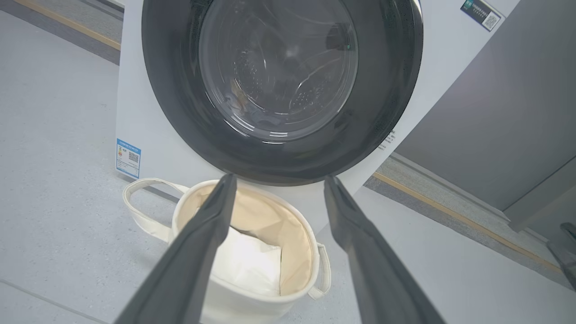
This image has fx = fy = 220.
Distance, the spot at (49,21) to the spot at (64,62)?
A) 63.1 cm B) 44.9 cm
B
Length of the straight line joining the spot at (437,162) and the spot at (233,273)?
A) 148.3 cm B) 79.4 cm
A
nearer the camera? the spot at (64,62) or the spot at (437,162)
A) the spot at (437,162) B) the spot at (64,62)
B
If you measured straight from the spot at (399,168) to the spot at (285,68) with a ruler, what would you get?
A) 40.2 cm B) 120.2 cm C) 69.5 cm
B
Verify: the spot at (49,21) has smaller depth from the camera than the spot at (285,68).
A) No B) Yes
A
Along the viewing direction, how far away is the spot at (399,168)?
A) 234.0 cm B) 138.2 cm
B
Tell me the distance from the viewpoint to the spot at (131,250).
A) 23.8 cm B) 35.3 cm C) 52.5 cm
C
